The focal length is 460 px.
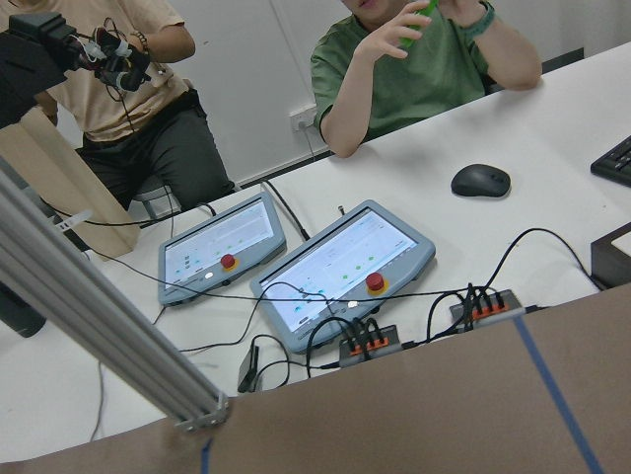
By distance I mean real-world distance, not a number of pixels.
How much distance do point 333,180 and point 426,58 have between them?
0.379 metres

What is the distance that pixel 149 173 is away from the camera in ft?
5.057

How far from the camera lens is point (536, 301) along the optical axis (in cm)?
64.5

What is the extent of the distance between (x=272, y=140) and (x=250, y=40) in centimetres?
51.8

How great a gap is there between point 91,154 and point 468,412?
4.709 feet

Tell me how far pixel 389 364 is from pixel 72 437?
61.1cm

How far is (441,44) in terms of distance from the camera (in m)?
1.103

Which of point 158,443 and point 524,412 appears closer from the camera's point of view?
point 524,412

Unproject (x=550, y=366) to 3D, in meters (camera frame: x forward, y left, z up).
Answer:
(0.471, -0.242, -0.136)

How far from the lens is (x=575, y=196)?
29.79 inches

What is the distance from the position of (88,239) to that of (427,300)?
873 mm

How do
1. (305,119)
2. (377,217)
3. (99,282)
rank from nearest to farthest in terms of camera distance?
(99,282) → (377,217) → (305,119)

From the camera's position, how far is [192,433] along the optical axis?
1.883 feet

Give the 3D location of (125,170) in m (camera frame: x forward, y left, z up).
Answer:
(1.522, 0.638, 0.218)

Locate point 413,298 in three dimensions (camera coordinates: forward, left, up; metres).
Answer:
(0.730, -0.155, -0.101)

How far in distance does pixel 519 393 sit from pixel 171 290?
2.303ft

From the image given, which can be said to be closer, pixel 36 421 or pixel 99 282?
pixel 99 282

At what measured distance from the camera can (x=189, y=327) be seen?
0.890 metres

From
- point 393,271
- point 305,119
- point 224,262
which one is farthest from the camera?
point 305,119

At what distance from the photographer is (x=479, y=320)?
626mm

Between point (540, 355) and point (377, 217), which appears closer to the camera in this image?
point (540, 355)

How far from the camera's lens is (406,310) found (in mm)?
718

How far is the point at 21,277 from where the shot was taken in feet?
1.307
